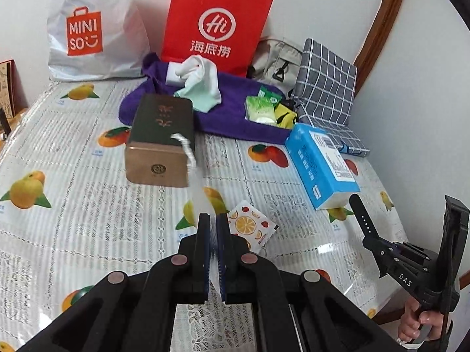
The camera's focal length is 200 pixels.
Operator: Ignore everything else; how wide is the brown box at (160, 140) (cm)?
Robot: 7.5
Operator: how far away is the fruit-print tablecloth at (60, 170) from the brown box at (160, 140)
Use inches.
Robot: 6.0
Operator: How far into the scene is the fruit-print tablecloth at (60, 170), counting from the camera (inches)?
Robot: 8.7
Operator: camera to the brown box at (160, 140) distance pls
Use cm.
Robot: 21.9
